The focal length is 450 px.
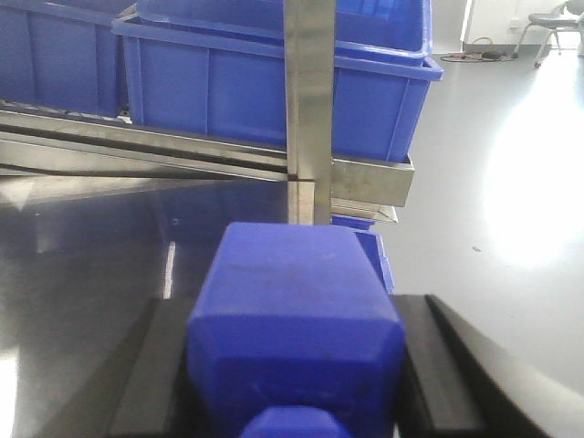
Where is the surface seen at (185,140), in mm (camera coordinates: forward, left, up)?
(691, 160, 97)

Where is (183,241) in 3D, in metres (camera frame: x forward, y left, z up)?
(0.531, 0.126, -0.045)

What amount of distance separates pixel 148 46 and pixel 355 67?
29.8 cm

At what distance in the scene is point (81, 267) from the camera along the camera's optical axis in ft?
1.589

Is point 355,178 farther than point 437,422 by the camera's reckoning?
Yes

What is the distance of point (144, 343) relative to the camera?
8.9cm

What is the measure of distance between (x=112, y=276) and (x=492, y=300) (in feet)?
4.372

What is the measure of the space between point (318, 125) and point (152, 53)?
0.264m

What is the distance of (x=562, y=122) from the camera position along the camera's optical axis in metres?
2.894

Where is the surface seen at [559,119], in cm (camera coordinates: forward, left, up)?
(294.5, -174.2, 54.0)

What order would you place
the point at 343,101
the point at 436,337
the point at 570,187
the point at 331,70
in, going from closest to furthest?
the point at 436,337
the point at 331,70
the point at 343,101
the point at 570,187

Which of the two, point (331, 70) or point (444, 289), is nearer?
point (331, 70)

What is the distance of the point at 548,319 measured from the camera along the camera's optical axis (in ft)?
4.575

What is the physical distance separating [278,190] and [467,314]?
104.9 centimetres

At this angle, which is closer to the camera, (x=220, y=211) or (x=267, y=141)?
(x=220, y=211)

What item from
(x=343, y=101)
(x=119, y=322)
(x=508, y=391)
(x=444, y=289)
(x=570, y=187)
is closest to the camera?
(x=508, y=391)

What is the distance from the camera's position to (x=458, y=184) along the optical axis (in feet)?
7.189

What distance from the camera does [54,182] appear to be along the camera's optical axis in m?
0.665

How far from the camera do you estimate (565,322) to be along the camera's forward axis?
138.5cm

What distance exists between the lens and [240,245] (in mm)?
112

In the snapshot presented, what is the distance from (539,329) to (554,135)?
1771 mm

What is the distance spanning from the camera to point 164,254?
50.7cm

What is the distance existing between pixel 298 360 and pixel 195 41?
637mm
